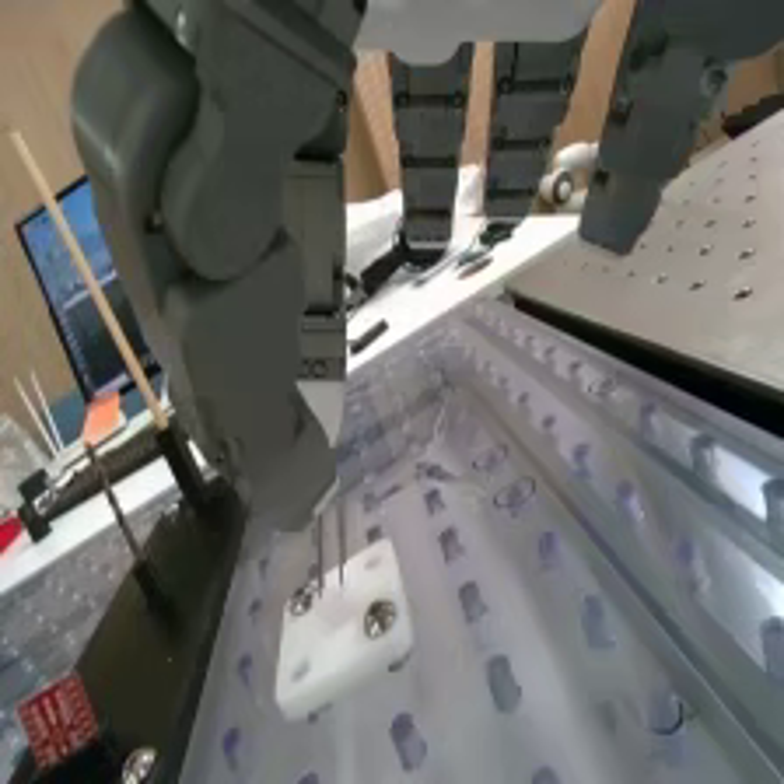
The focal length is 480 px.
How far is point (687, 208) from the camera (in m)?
0.302
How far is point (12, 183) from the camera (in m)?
2.417
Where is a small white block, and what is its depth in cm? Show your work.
Pixel: (344, 628)
Endpoints: (278, 668), (404, 591)
Apparent size = √((404 - 278)² + (668 - 591)²) = 148 px
Real size ≈ 4.0 cm
Depth = focal length · real size / apparent size = 480 · 4.0 / 148 = 13.0 cm
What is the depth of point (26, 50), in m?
2.359
